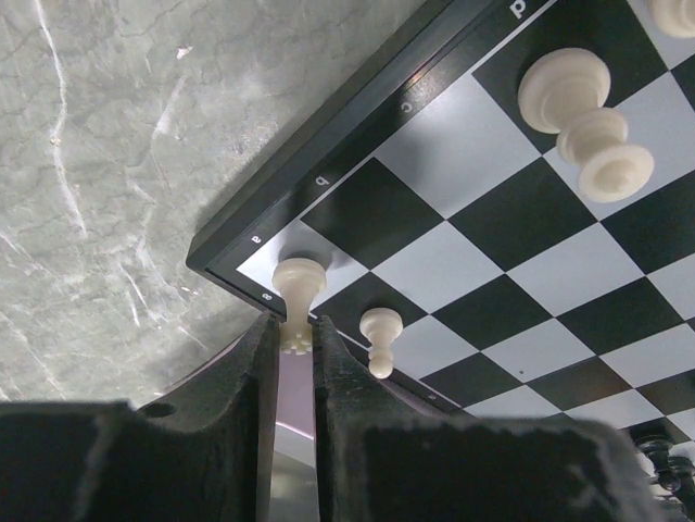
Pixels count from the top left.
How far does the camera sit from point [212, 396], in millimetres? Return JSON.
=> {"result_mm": 80}
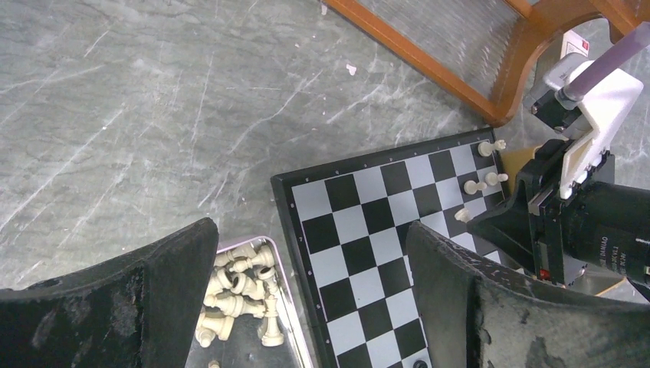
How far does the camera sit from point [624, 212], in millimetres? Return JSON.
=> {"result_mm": 198}
